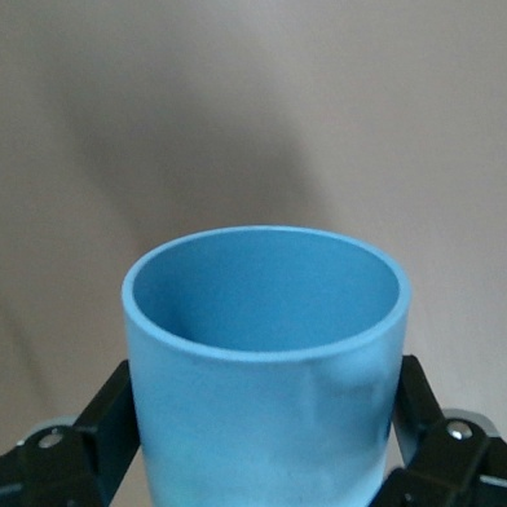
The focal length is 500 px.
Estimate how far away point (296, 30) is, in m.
0.262
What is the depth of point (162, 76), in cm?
26.2
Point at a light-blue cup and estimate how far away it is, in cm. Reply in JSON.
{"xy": [267, 329], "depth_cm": 16.5}
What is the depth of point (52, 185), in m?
0.261
